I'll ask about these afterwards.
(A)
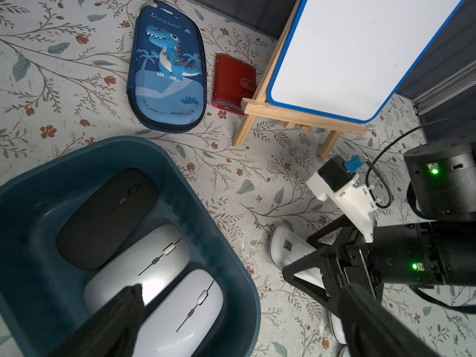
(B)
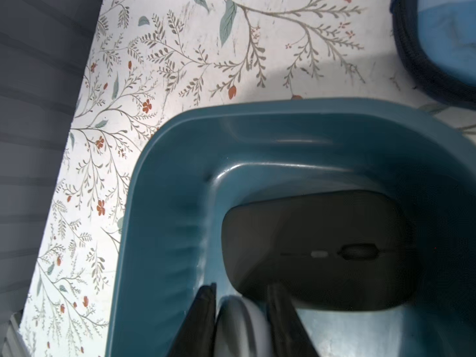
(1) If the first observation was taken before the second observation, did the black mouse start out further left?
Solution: Yes
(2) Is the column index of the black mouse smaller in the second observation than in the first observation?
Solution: No
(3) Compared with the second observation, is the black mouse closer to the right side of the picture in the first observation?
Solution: No
